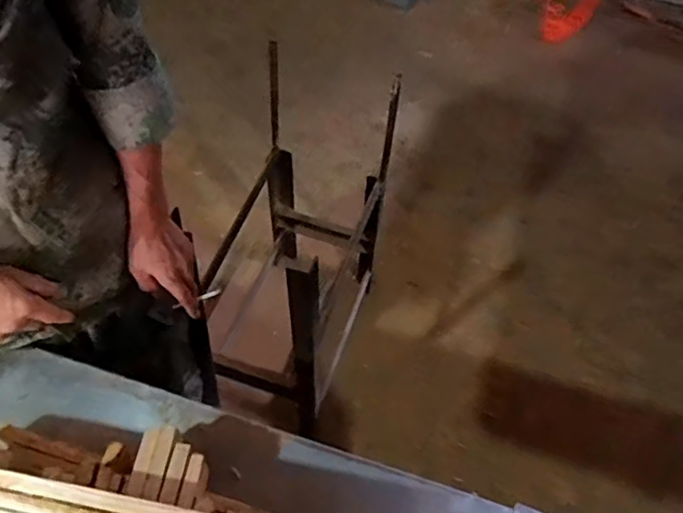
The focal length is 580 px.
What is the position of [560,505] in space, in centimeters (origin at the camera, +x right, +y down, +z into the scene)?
(50.4, 57.2, 132.4)

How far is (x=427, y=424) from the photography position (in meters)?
1.414

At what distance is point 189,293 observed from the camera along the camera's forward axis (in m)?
0.815

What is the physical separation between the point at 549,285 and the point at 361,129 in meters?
0.807

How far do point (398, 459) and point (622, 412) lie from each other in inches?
23.91

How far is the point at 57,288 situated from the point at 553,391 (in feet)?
4.112

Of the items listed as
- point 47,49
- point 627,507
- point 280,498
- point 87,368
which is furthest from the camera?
point 627,507

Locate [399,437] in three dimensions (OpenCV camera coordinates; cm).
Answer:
(14.3, 44.4, 141.6)

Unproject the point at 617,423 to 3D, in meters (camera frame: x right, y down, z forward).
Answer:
(0.713, 0.431, 1.485)

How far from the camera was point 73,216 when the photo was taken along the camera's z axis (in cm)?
67.5

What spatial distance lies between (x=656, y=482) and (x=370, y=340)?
2.517 ft

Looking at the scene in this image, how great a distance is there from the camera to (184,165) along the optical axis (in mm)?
1889

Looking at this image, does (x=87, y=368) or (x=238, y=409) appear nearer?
(x=87, y=368)

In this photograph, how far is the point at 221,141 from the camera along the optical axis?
1.948 m

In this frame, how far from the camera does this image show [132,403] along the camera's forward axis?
0.768 m

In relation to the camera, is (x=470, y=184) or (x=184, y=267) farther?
(x=470, y=184)

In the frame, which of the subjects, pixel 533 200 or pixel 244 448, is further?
pixel 533 200

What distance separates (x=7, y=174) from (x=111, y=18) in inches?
7.61

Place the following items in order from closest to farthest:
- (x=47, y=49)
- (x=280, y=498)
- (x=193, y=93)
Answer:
(x=47, y=49) → (x=280, y=498) → (x=193, y=93)

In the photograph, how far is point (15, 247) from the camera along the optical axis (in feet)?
2.111

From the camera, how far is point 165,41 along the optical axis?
1912mm

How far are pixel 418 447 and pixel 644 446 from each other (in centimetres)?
57.6

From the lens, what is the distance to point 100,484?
0.610m
